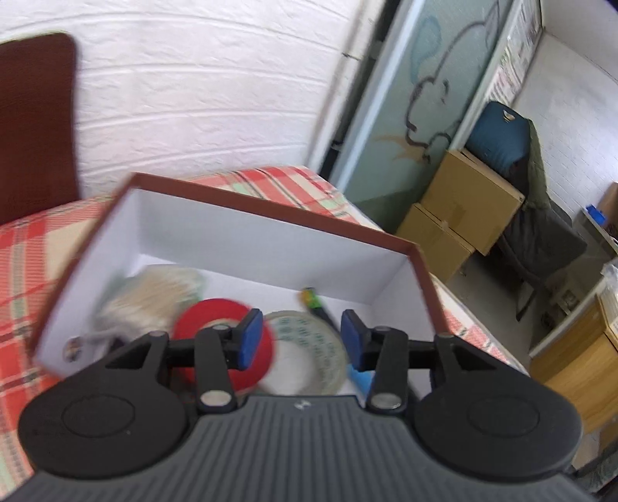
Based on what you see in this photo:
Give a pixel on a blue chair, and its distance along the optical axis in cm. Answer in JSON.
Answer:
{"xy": [498, 135], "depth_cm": 101.7}

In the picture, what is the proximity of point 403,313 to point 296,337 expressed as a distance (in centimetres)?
10.5

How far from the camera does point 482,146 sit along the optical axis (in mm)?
1097

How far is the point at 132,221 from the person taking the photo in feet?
0.753

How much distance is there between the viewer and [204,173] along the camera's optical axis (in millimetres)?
472

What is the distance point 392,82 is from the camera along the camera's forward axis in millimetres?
606

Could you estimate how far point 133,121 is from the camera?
1.054 ft

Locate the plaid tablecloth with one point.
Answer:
(34, 270)

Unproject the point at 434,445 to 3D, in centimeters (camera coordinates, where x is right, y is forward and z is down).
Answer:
(2.7, 4.3, 3.9)

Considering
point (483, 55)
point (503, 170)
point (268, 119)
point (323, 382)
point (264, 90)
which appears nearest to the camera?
point (323, 382)

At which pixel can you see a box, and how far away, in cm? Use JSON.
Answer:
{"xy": [270, 216], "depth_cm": 24.7}

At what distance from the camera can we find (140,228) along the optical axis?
246 millimetres

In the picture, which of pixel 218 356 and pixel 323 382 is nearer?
pixel 218 356

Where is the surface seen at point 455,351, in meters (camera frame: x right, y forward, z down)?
(0.052, 0.082, 0.035)

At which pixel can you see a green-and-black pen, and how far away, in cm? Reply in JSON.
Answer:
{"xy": [315, 303], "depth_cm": 29.1}

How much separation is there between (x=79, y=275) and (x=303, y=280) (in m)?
0.212

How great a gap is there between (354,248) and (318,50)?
40.3cm

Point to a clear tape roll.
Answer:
(309,331)

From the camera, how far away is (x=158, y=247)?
0.871 ft

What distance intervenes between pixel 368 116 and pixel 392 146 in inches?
9.53

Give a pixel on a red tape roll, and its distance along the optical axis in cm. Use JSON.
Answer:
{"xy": [216, 313], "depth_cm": 19.1}

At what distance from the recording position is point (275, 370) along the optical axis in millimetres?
233

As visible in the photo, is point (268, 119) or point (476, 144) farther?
point (476, 144)
